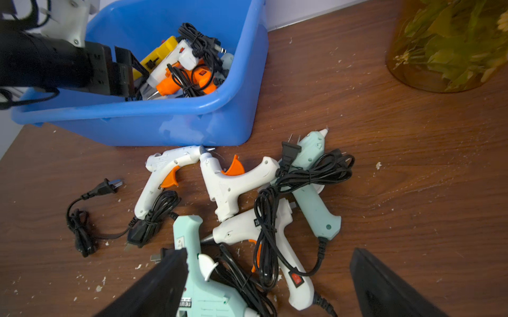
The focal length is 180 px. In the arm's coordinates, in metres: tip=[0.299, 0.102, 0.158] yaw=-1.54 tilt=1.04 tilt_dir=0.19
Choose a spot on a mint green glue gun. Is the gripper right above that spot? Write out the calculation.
Mint green glue gun: pixel (190, 233)
Where the gripper would land: (293, 270)
Error right in the picture ≈ -0.127 m
Error up in the picture ≈ 0.037 m
Picture right, in the arm's axes = (cos(yaw), sin(yaw)) = (cos(-1.54), sin(-1.54)) = (0.031, -1.000)
Picture up, in the arm's axes = (-sin(yaw), cos(yaw)) = (1.000, 0.031)
Move = error right × picture right + error up × picture up = -0.127 × (0.031, -1.000) + 0.037 × (1.000, 0.031) = (0.033, 0.128) m
New position = tip + move = (0.299, 0.102) + (0.033, 0.128) = (0.332, 0.230) m
Length of the move = √(0.033² + 0.128²) = 0.132 m
Lined up (within 0.02 m)? 0.132 ≥ 0.02, so no
